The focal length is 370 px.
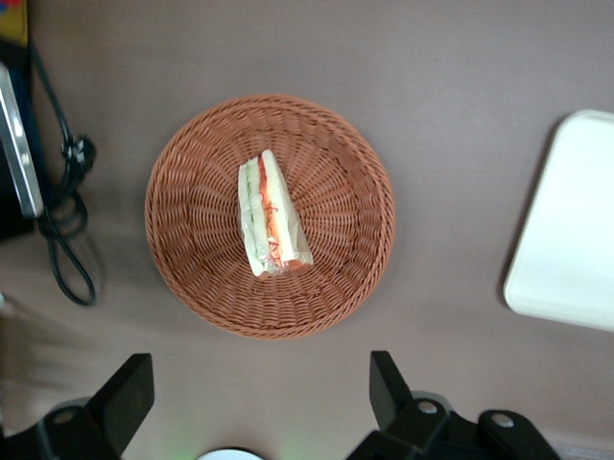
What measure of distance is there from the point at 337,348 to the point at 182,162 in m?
0.327

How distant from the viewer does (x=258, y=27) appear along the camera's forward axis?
0.433m

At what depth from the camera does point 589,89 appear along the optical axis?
442mm

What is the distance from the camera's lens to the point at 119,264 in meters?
0.511

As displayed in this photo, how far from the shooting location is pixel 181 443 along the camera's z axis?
22.98 inches

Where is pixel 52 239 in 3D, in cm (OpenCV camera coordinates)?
(-33.5, 0.5, 48.1)

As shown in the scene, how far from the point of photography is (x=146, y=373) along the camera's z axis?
0.460 feet

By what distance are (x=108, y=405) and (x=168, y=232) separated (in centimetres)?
36.7

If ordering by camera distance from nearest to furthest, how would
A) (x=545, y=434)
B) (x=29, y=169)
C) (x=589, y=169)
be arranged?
(x=29, y=169) → (x=589, y=169) → (x=545, y=434)

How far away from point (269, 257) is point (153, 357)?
0.304m

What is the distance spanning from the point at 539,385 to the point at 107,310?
2.085 feet

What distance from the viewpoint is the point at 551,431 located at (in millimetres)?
560

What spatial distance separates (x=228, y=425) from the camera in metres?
0.573

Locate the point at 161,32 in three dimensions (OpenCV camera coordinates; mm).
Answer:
(-175, -240, 437)

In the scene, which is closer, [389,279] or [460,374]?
[389,279]

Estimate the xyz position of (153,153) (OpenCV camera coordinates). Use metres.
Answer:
(-0.198, -0.104, 0.472)

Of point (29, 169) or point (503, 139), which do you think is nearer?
point (29, 169)

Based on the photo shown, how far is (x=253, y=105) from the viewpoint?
1.318ft

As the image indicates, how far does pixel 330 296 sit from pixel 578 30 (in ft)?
1.399

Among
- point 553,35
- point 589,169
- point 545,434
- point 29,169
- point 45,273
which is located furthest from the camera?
point 545,434

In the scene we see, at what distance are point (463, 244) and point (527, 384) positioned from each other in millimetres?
241

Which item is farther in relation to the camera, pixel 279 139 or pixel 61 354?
pixel 61 354

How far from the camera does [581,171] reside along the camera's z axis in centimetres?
46.1
